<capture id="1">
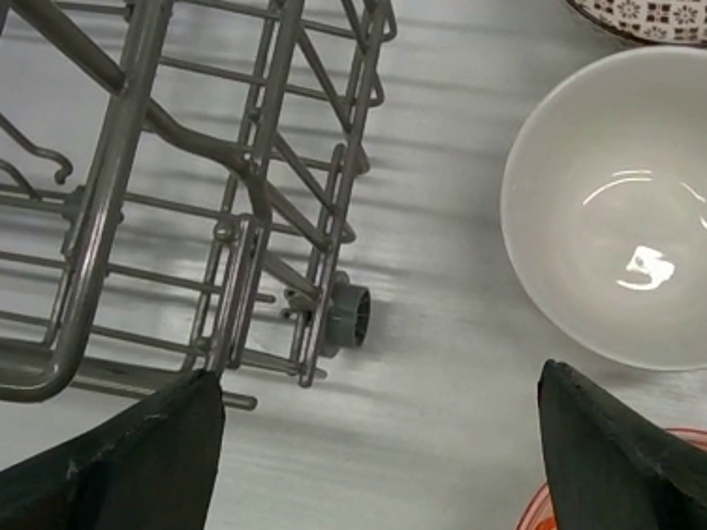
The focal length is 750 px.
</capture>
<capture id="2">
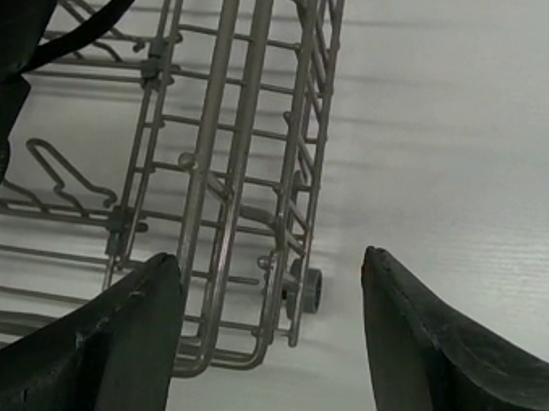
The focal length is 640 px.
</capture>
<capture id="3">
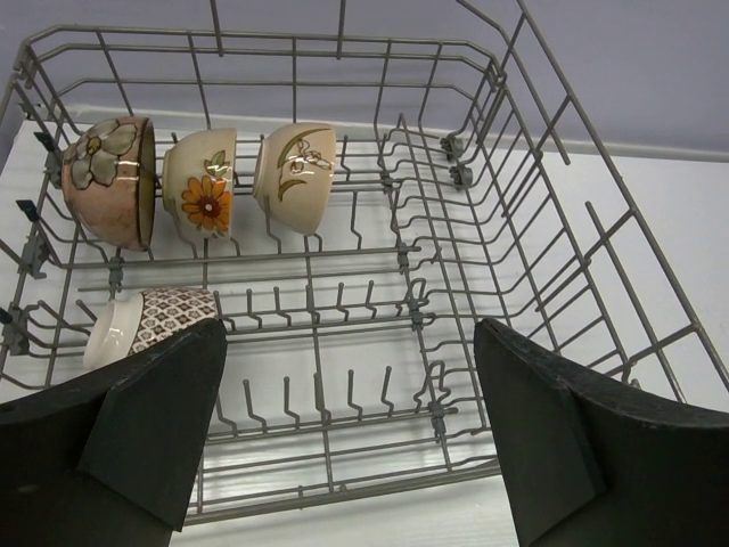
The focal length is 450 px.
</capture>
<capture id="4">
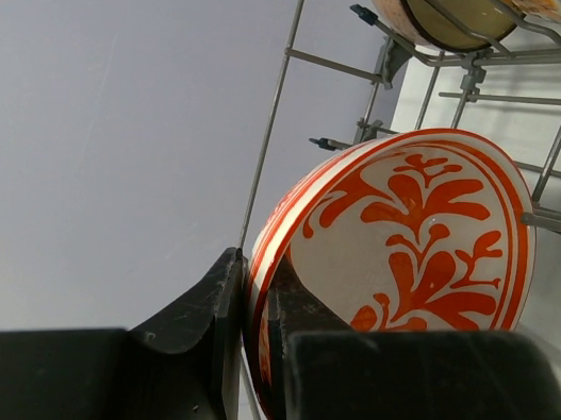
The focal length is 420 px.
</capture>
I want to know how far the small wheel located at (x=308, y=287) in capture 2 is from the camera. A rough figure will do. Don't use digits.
Thirty-eight centimetres
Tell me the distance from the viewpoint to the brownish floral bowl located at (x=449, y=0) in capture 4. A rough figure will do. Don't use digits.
Twenty-five centimetres
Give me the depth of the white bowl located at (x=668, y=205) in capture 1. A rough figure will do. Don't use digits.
Twenty-nine centimetres
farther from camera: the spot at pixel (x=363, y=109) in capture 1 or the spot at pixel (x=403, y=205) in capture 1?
The spot at pixel (x=403, y=205) in capture 1
